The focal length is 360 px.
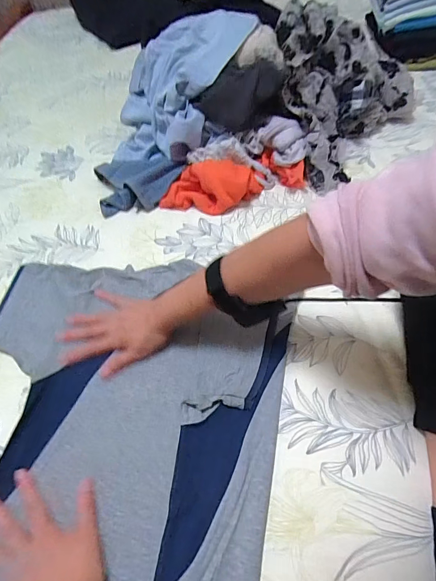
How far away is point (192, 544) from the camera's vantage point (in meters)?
0.37

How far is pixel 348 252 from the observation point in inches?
11.14

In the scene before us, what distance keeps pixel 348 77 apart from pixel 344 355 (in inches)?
21.10

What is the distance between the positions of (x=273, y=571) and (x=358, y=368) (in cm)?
24.3

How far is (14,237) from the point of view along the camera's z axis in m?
0.65

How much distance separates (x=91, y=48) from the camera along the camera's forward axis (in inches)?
44.77

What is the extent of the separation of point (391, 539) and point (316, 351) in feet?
0.69

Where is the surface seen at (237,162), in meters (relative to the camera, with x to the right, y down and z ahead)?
(0.035, -0.236, 0.651)

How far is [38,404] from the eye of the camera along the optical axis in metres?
0.47

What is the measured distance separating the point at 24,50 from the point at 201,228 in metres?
1.04

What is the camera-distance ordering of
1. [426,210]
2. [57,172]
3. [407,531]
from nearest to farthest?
[426,210] < [407,531] < [57,172]

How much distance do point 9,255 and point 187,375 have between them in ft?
1.32

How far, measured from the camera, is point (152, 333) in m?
0.47

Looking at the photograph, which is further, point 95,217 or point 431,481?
point 95,217

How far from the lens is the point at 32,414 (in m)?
0.46

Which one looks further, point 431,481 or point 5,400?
point 5,400

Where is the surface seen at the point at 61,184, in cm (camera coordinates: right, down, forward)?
(-32.9, -22.2, 73.8)

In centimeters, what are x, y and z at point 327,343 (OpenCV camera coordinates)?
(14.9, 7.2, 48.7)

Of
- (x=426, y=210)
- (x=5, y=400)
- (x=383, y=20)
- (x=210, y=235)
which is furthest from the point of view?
(x=383, y=20)

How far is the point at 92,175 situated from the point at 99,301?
338 millimetres

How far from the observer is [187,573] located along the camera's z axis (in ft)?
1.16

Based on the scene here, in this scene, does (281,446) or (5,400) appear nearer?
(281,446)

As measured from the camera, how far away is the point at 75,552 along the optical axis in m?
0.36
